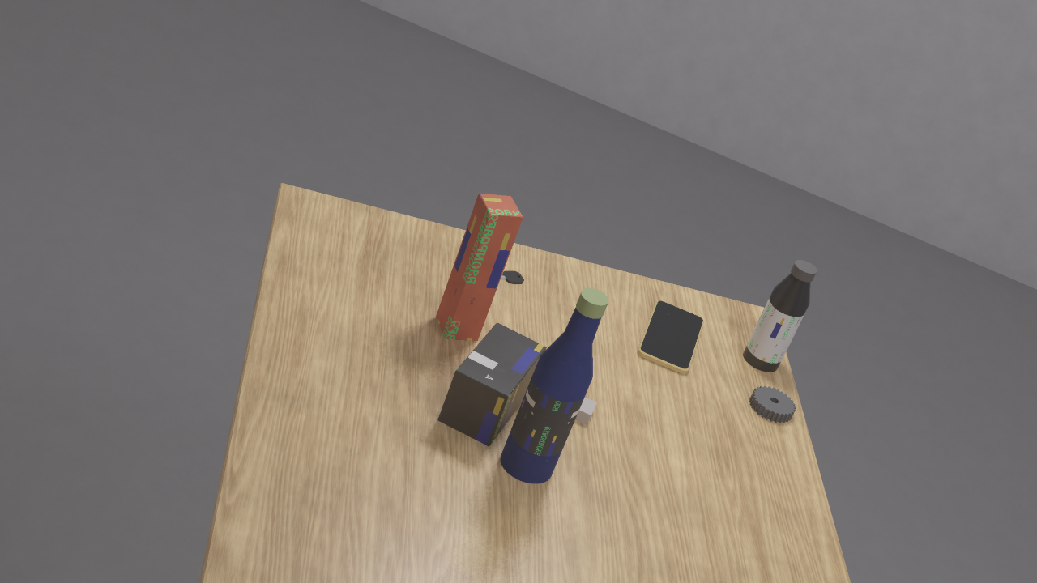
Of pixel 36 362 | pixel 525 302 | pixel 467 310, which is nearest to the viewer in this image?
pixel 467 310

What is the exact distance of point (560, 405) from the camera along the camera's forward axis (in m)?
1.718

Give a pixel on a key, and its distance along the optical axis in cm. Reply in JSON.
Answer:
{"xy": [513, 277], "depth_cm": 211.1}

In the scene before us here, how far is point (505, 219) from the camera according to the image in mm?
1871

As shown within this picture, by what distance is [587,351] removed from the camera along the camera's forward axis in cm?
170.2

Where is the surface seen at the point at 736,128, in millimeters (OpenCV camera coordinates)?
(618, -464, 4667)

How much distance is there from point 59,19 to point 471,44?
3.947 feet

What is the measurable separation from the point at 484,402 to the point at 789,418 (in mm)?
450

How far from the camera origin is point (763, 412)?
202.3 cm

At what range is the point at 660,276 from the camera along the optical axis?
4022 millimetres

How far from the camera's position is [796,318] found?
6.811 feet

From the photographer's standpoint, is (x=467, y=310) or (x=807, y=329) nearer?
(x=467, y=310)

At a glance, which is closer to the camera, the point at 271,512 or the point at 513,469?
the point at 271,512

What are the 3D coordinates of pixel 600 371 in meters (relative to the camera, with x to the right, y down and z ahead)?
(0.100, 0.097, 2.000)

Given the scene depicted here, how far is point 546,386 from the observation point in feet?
5.618

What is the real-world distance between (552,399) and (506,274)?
0.421 m

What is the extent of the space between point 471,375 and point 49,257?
1.778 metres

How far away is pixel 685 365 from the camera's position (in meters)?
2.055
